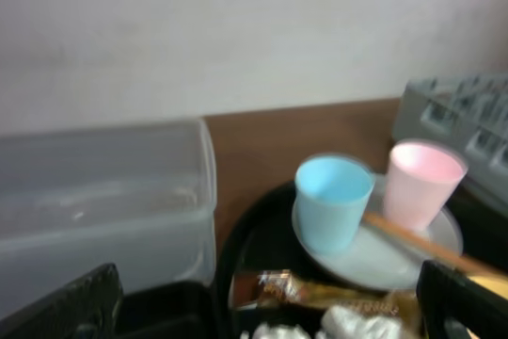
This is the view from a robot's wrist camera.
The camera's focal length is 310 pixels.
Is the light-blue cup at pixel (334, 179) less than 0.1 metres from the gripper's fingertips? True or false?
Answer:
False.
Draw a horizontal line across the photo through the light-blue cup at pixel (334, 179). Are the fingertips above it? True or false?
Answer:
False.
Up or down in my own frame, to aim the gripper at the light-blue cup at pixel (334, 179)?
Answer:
Down.
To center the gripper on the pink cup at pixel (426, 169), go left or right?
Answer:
Right.
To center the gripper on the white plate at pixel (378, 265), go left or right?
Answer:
Right.
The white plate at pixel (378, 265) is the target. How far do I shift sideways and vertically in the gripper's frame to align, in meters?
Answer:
Right 0.115 metres; down 0.162 metres.
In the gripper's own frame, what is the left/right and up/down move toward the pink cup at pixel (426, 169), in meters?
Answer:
Right 0.186 metres; down 0.087 metres.
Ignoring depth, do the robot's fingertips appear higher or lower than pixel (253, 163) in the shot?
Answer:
Lower.
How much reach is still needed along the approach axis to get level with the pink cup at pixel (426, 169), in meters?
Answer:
0.258 metres.
